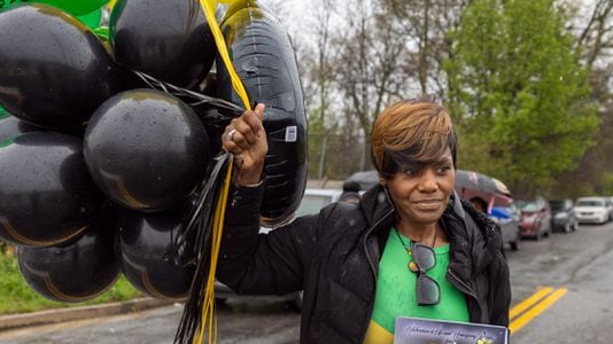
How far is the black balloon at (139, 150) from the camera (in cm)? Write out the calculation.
Endpoints: (83, 150), (210, 150)
Actual size ≈ 28.9 cm
Size in the image = 210 − 83 = 127 px
Focal length ≈ 650 px
Depth = focal length × actual size ÷ size in the image = 650 × 28.9 ÷ 127 = 147.9 cm
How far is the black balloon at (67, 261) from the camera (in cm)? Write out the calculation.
Endpoints: (19, 271), (115, 231)
Actual size ≈ 28.2 cm
Size in the image = √((115 − 19)² + (271 − 231)²) = 104 px
Depth = focal length × actual size ÷ size in the image = 650 × 28.2 ÷ 104 = 176.2 cm
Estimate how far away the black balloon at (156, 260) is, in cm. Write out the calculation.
Endpoints: (159, 213), (159, 298)
Actual size ≈ 21.6 cm
Size in the image = 298 − 213 = 85 px
Depth = focal length × actual size ÷ size in the image = 650 × 21.6 ÷ 85 = 165.2 cm
